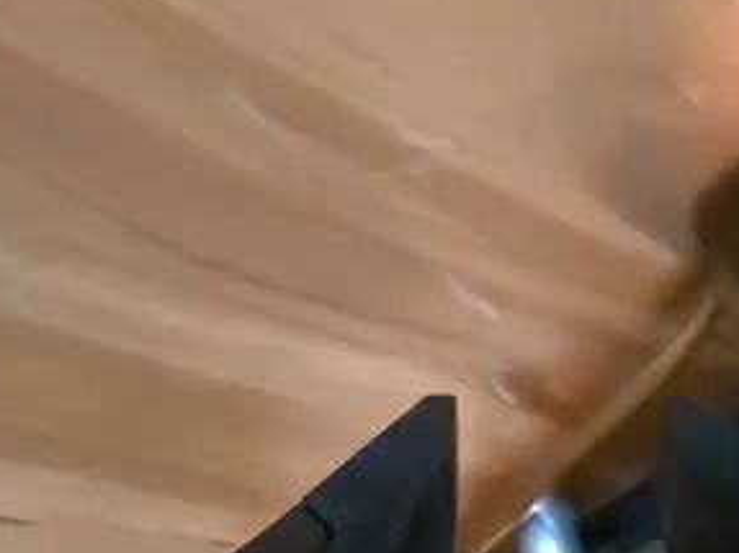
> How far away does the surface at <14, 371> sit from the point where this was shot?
13 centimeters.
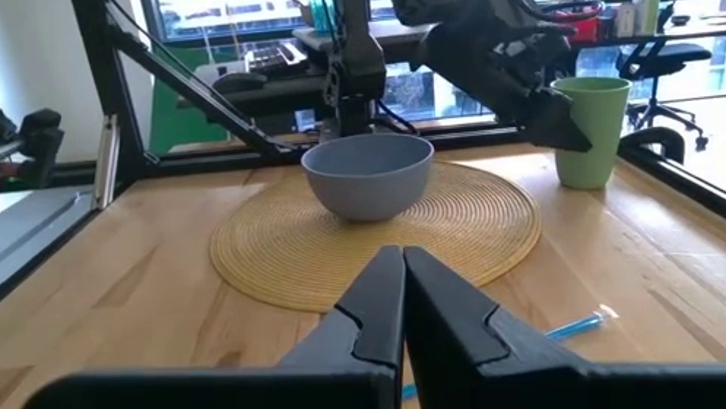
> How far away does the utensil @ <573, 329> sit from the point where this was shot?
34 centimeters.
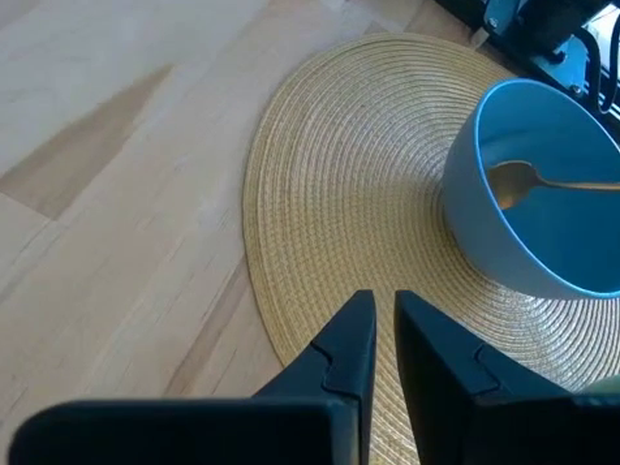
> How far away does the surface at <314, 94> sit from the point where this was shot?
28 centimeters.
